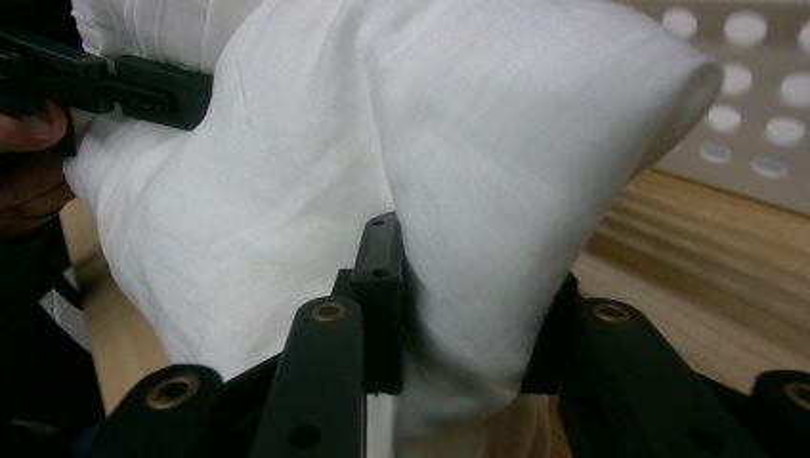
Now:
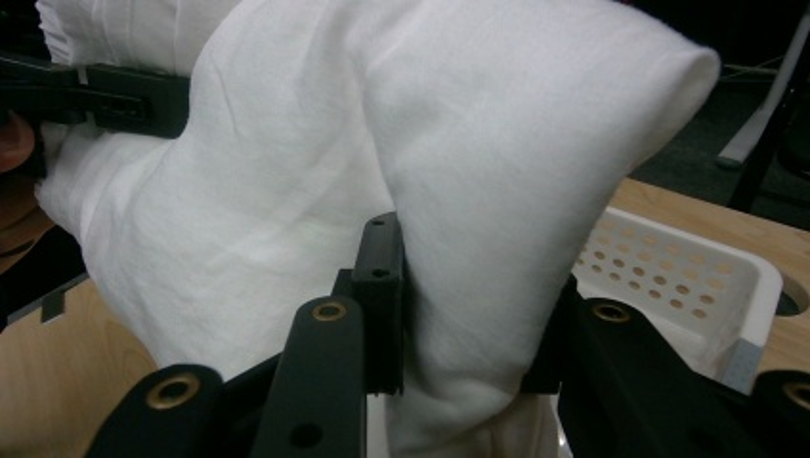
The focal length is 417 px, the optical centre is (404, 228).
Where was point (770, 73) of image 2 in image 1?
out of view
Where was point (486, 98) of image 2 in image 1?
moved
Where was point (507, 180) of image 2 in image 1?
moved
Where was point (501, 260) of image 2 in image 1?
moved
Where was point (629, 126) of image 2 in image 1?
moved
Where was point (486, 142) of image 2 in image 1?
moved
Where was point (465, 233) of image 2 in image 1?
moved
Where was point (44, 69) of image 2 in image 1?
moved
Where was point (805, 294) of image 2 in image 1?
out of view
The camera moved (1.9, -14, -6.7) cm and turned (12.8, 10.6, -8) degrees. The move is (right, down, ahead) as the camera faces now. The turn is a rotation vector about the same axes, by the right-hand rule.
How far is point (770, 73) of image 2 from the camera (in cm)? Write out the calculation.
Same point in image 1: out of view, so can't triangulate
Depth ~ 154.8 cm
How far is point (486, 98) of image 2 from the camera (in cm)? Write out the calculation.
Same point in image 1: it moved, so can't triangulate
Depth ~ 6.9 cm
